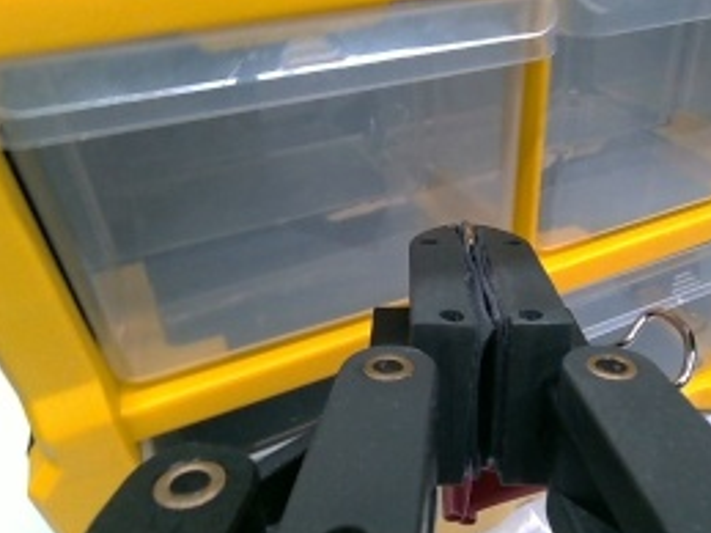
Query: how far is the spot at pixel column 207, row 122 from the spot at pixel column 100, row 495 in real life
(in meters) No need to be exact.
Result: 0.10 m
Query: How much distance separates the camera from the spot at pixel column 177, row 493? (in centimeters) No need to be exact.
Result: 6 cm
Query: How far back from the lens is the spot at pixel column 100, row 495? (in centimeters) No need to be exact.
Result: 15 cm
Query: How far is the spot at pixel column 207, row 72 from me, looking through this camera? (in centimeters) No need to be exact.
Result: 11 cm
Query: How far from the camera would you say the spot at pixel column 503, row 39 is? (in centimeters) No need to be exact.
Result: 13 cm
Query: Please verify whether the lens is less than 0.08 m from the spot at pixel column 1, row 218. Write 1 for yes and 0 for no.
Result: 0
